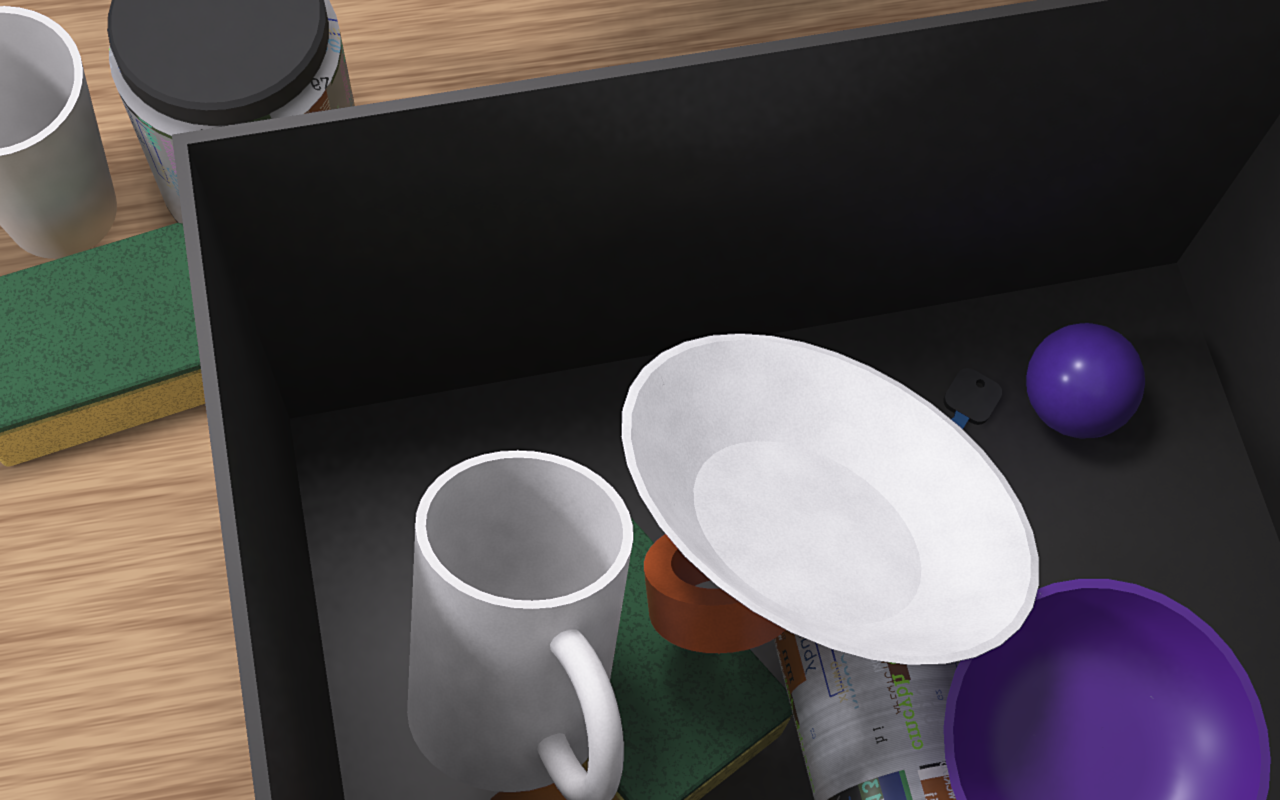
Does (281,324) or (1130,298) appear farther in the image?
(1130,298)

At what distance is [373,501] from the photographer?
716 mm

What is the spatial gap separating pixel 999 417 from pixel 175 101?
35.8cm

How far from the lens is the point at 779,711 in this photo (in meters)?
0.607

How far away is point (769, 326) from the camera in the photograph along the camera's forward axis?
0.746 metres

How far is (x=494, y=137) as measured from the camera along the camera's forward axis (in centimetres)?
56.3

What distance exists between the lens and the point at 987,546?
57.6 cm

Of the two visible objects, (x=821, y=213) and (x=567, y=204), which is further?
(x=821, y=213)

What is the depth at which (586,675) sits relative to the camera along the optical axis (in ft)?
1.637

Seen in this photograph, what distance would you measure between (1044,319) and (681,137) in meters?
0.244

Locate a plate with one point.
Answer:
[830,499]

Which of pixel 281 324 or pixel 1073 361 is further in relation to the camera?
pixel 1073 361

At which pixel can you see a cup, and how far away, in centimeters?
(62, 159), 68.6 centimeters

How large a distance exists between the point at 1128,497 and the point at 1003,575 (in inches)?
7.47

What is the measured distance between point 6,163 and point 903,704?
39.0 cm

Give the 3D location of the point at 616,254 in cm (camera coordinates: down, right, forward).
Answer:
(-5.4, -0.9, 65.5)

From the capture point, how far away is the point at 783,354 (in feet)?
1.986

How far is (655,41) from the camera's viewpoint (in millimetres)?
813

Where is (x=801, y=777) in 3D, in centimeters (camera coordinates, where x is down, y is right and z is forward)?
(14.6, 6.3, 67.9)
